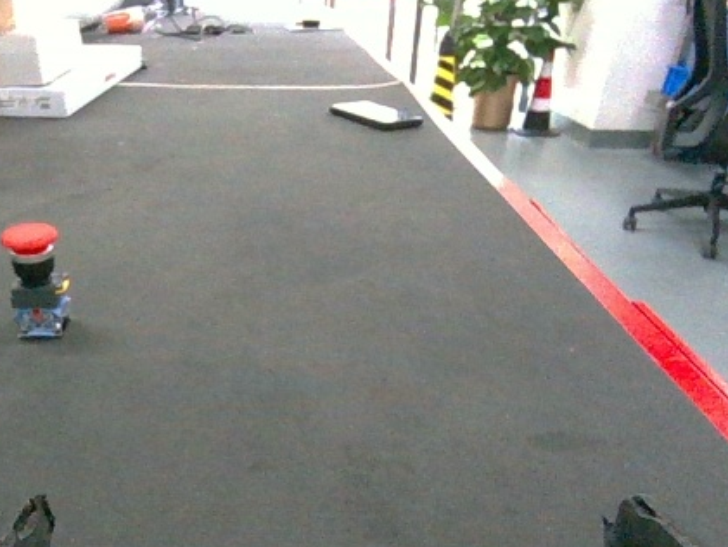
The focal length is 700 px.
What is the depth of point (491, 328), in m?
0.540
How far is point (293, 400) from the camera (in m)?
0.448
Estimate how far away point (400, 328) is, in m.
0.538
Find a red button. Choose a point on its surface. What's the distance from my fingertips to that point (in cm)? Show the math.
Where the fingertips would meet: at (323, 517), depth ≈ 10.1 cm
Red button: at (26, 239), depth ≈ 47.4 cm
Forward = object depth - fingertip depth = 47.4 - 10.1 = 37.3 cm
Right of the fingertips ≈ -16.9 cm
Down from the fingertips ≈ -10.5 cm
Straight-line distance = √(forward² + right² + down²) = √(37.3² + (-16.9)² + (-10.5)²) = 42.3 cm
